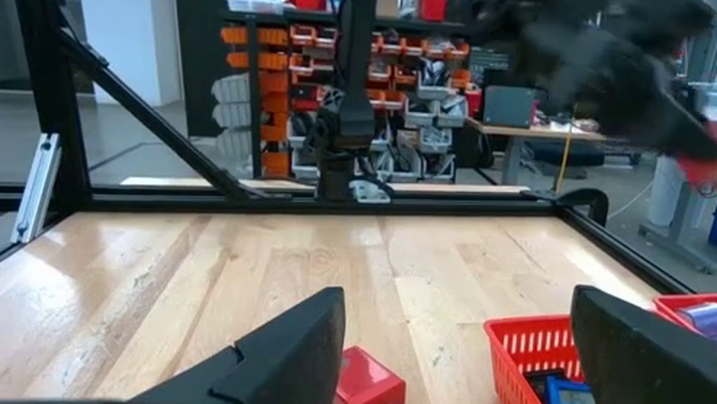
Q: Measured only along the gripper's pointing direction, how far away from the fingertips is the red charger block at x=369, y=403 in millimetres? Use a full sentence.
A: Depth-wise, along the approach, the red charger block at x=369, y=403 lies in front of the fingers by 150 mm.
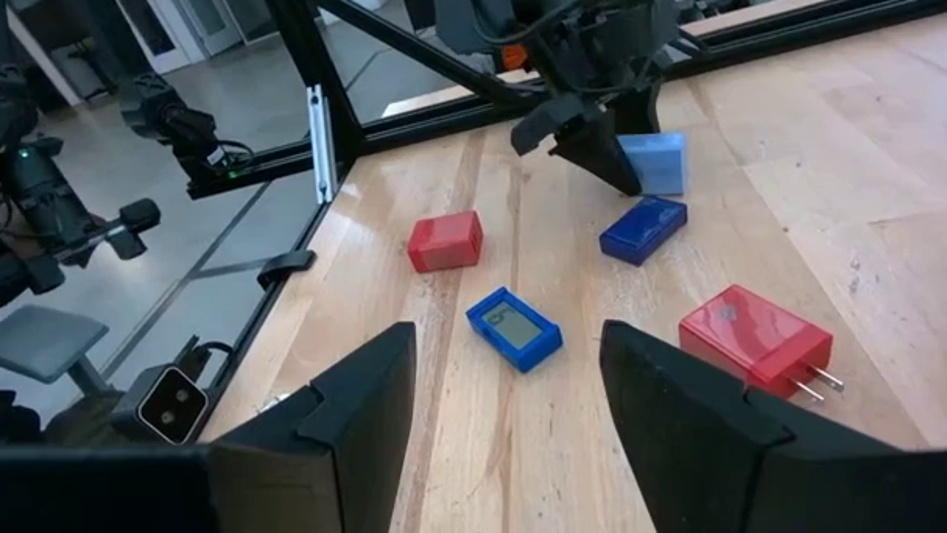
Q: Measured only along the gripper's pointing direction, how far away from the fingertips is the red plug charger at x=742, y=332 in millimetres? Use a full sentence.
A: Depth-wise, along the approach, the red plug charger at x=742, y=332 lies in front of the fingers by 132 mm.
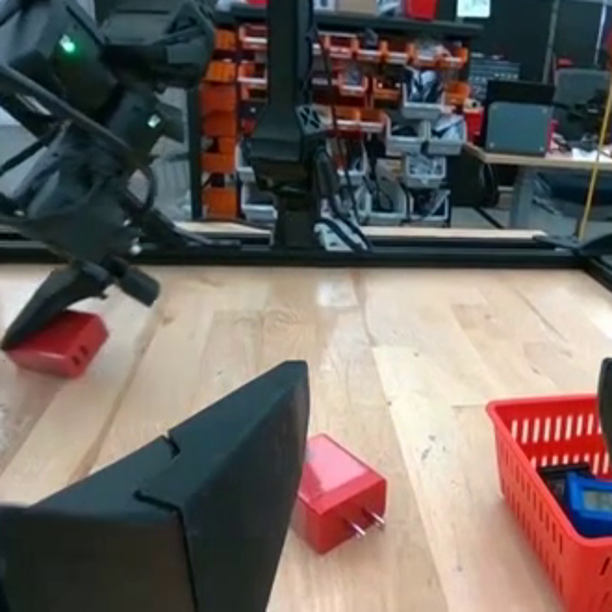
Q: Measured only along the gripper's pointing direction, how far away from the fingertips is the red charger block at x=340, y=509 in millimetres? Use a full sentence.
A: Depth-wise, along the approach, the red charger block at x=340, y=509 lies in front of the fingers by 150 mm.
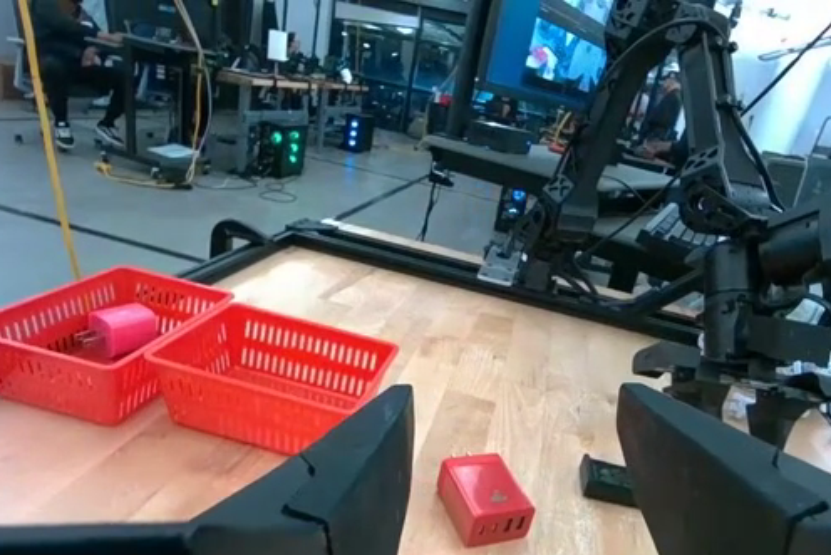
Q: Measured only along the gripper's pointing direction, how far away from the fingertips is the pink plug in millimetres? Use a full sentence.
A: Depth-wise, along the approach, the pink plug lies in front of the fingers by 310 mm.
